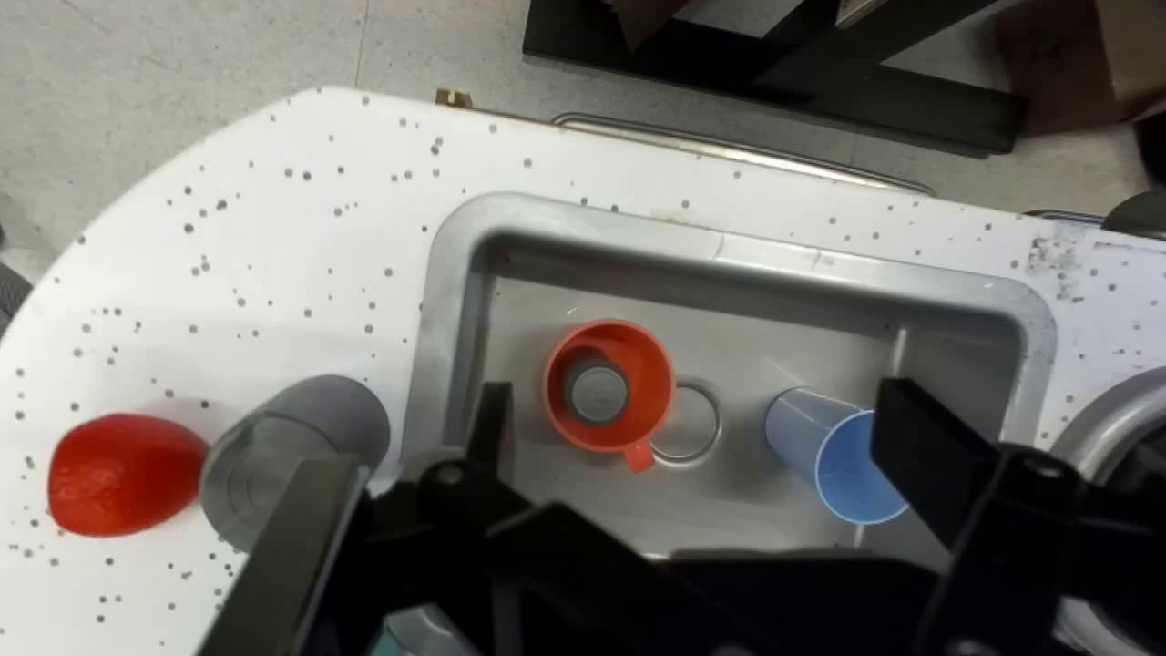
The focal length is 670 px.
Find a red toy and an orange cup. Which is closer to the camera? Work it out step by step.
Red toy: at (127, 473), depth ≈ 22.4 cm
Orange cup: at (649, 409), depth ≈ 27.9 cm
Depths: 22.4 < 27.9
Closer to the camera: red toy
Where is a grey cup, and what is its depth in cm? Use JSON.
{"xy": [332, 423], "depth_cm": 20.9}
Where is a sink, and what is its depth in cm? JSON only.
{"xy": [802, 265], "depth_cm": 26.0}
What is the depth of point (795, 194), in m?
0.257
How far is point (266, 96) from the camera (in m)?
0.765
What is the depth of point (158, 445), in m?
0.235
